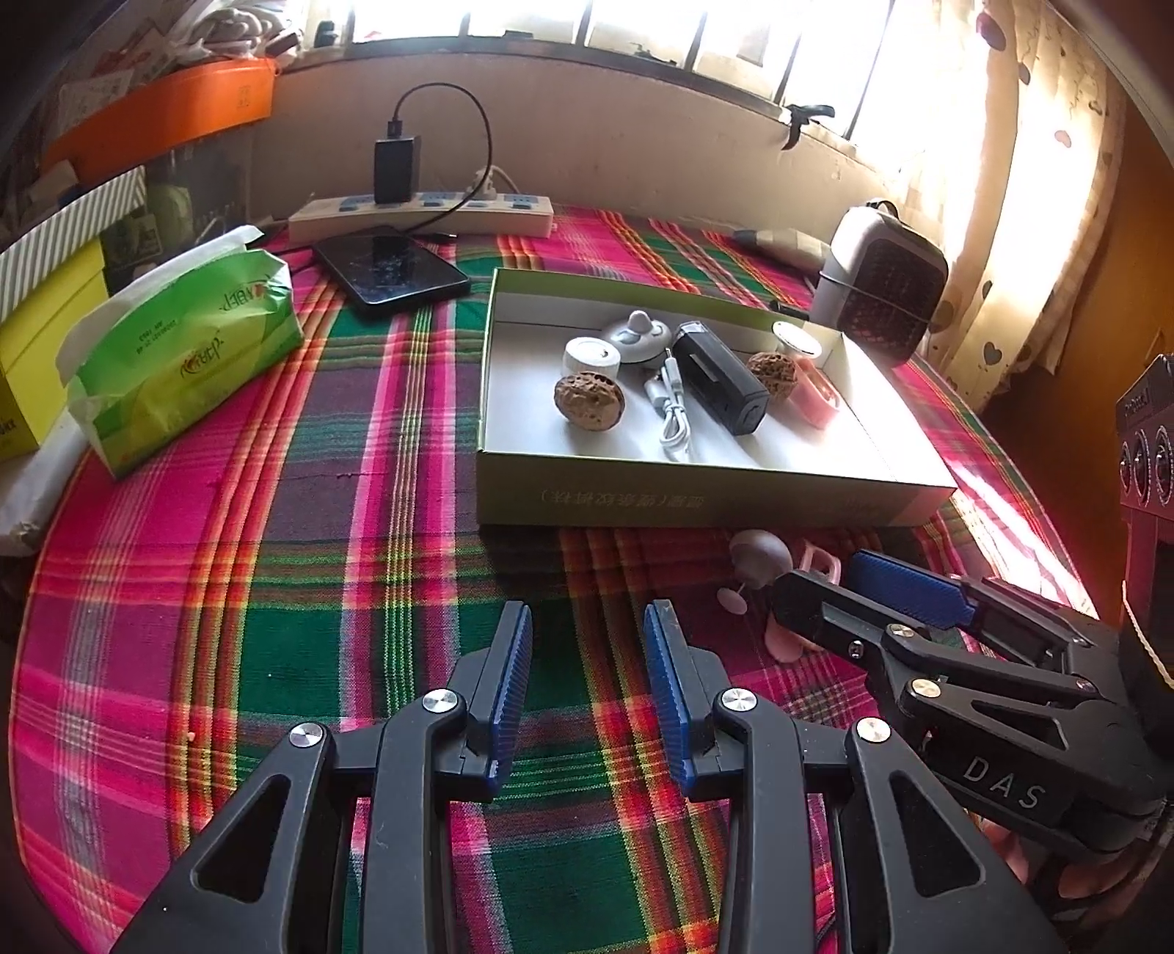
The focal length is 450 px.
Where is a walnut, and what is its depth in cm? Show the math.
Location: (588, 398)
Opposite edges: (555, 388), (622, 412)
Size in the image = sqrt((622 - 555)^2 + (412 - 388)^2) = 71 px
True size: about 3.0 cm
Depth = focal length * true size / size in the image = 450 * 3.0 / 71 = 19.0 cm
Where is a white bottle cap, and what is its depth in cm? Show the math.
Location: (593, 356)
Opposite edges: (563, 354), (619, 360)
Size in the image = sqrt((619 - 563)^2 + (360 - 354)^2) = 56 px
True size: about 2.6 cm
Depth = focal length * true size / size in the image = 450 * 2.6 / 56 = 20.9 cm
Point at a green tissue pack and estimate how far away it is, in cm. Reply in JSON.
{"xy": [221, 323], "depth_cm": 15.3}
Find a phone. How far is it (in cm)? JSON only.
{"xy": [385, 273], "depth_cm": 25.5}
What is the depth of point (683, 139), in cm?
43.4
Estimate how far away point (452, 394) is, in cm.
20.1
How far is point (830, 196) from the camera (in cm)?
50.2
